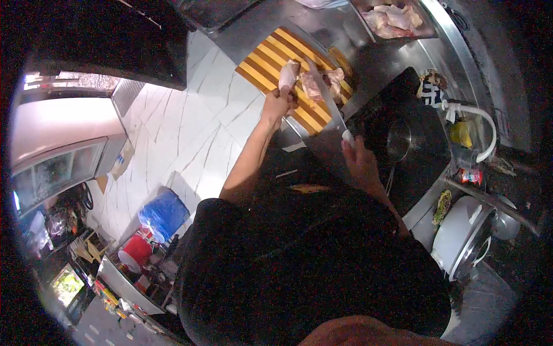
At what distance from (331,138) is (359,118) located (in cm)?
10.5

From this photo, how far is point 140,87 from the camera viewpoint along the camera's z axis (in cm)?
112.2

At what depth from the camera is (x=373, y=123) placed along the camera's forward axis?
18.04 inches

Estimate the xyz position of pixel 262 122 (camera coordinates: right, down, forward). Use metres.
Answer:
(-0.038, -0.093, 0.347)

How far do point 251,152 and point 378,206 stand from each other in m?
0.41

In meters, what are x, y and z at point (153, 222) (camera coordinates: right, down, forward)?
(-0.997, 0.416, 1.059)

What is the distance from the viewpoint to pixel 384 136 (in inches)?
18.28

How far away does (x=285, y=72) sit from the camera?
1.283 ft

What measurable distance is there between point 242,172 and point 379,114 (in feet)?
1.39

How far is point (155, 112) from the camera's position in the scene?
3.872 feet

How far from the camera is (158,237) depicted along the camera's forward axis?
111.3cm

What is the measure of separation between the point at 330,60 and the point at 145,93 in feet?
5.21

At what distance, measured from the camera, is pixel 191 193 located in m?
1.44

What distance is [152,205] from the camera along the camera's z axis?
1.12m

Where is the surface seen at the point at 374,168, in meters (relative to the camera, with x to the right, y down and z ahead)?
(0.273, 0.000, 0.468)

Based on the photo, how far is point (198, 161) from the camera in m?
1.32

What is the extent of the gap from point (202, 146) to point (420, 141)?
1396mm
